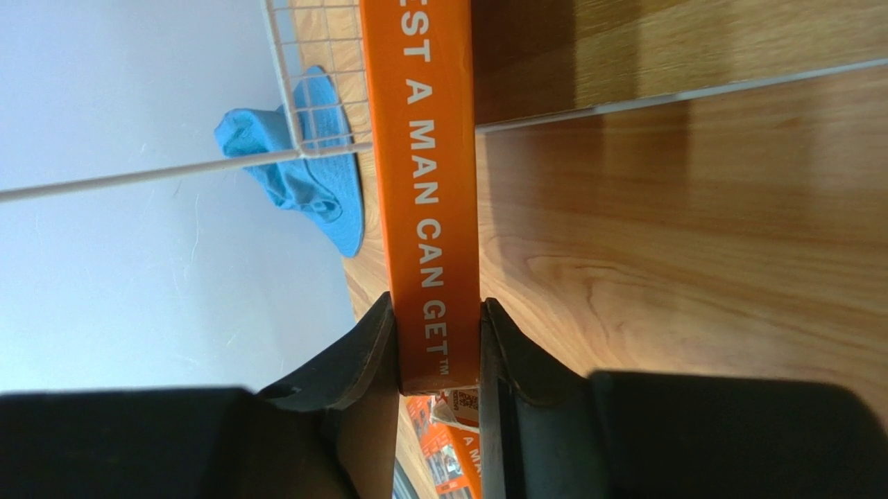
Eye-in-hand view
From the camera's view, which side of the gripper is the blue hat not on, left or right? right
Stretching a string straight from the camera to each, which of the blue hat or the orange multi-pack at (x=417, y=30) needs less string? the orange multi-pack
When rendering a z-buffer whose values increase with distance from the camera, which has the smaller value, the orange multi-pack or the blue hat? the orange multi-pack
